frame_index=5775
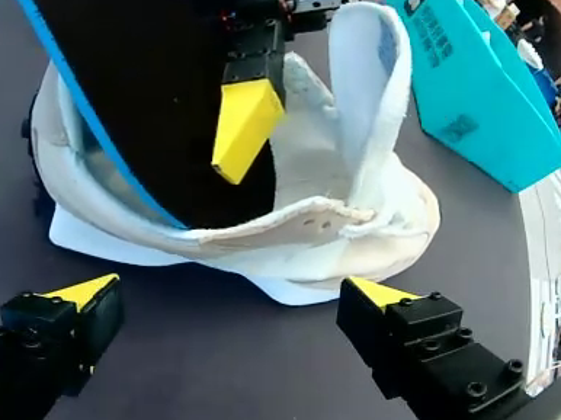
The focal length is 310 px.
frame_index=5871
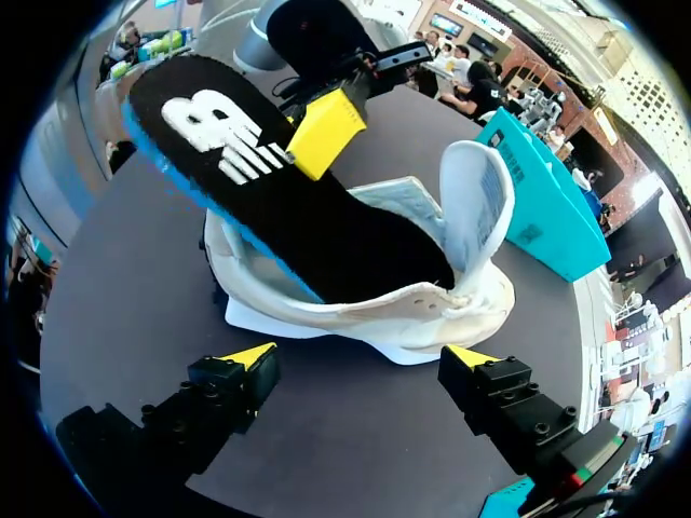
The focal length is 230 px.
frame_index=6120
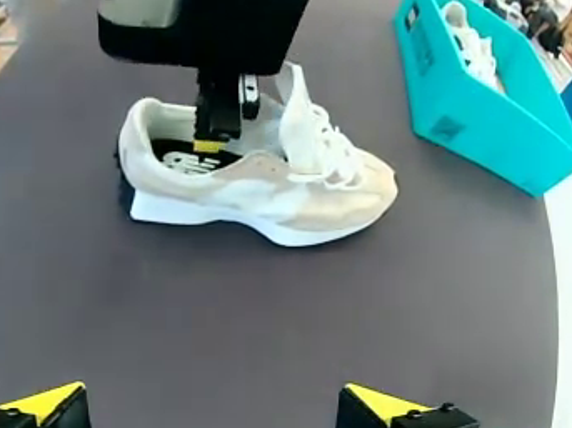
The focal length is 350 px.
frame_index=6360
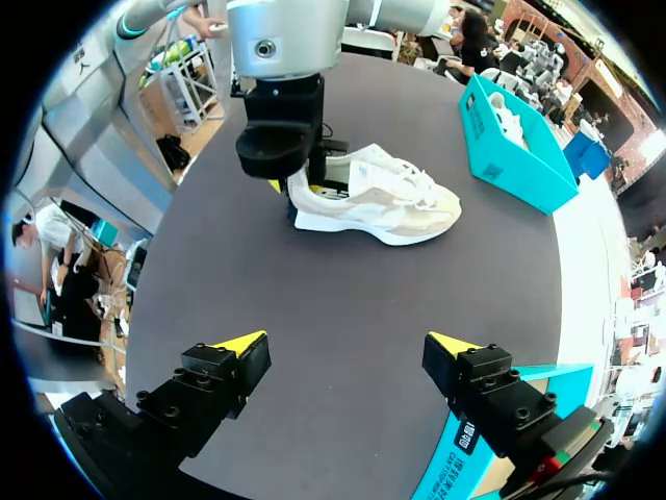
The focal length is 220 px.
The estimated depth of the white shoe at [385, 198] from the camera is 27 centimetres.
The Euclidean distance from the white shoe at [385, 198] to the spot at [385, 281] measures 13 centimetres.
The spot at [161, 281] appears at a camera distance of 31 centimetres.
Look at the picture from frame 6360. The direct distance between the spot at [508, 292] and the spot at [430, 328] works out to 20 centimetres.
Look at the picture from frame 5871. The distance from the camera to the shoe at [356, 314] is 11 centimetres.
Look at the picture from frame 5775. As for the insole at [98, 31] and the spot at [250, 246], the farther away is the spot at [250, 246].
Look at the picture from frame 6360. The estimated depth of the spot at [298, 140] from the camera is 17 centimetres.
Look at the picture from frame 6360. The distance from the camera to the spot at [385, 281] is 34 centimetres.
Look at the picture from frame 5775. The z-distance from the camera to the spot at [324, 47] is 34 centimetres.
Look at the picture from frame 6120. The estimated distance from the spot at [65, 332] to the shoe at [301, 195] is 26 centimetres.
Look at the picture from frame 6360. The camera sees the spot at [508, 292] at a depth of 35 centimetres.
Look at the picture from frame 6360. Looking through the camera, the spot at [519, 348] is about 31 centimetres away.
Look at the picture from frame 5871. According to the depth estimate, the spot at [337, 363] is 18 centimetres from the camera.
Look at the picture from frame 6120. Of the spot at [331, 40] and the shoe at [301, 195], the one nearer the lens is the shoe at [301, 195].
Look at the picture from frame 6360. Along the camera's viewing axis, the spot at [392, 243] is 35 centimetres out.
